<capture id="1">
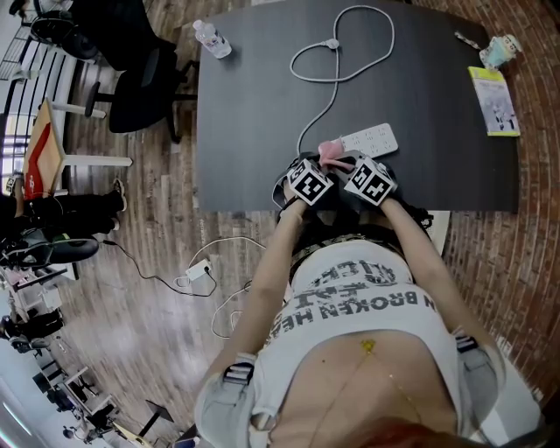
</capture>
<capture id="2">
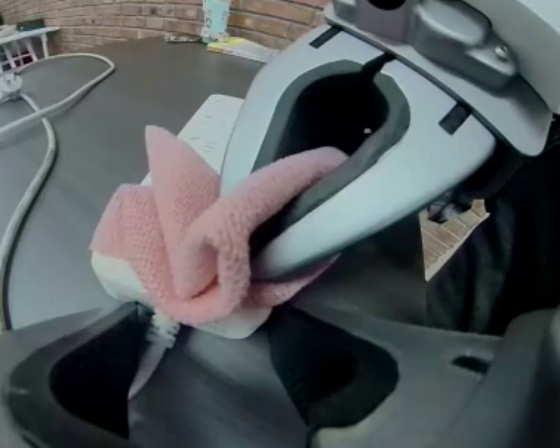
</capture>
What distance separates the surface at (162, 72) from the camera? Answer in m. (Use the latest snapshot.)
0.307
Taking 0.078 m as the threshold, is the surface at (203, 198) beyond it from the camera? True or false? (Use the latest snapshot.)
true
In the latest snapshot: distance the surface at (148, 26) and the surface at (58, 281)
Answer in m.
1.190
